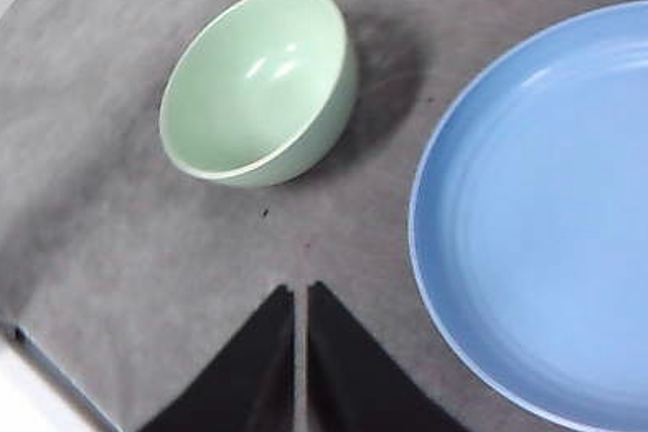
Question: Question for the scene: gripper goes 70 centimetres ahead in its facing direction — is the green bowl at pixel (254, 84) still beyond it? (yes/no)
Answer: No

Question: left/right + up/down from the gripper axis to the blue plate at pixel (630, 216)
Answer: Right: 14.9 centimetres, down: 8.4 centimetres

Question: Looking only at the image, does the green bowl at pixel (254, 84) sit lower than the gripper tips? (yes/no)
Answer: No

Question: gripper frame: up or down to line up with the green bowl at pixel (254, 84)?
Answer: Down

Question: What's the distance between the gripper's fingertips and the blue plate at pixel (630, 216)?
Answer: Roughly 25.8 centimetres

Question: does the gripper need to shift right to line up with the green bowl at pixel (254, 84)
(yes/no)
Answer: No

